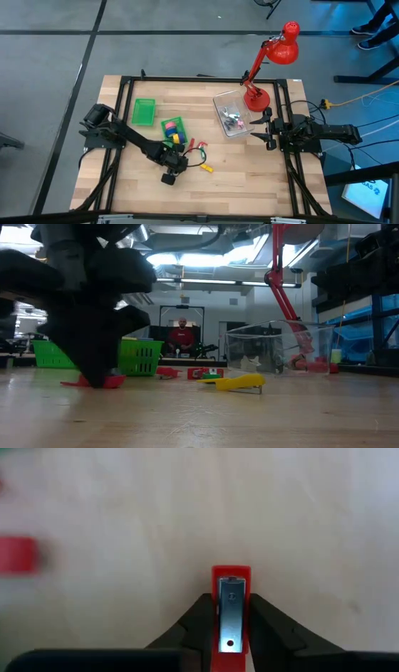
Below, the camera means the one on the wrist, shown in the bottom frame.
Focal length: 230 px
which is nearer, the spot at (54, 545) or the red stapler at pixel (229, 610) The red stapler at pixel (229, 610).
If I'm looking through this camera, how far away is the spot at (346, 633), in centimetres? Roughly 10.7 centimetres.
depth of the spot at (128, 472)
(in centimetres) Roughly 11.3 centimetres.
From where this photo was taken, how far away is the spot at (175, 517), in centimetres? Roughly 11.1 centimetres.
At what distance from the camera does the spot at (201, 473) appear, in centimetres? Roughly 11.2 centimetres.
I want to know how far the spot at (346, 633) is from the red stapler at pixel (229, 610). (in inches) Roughly 2.5 inches.
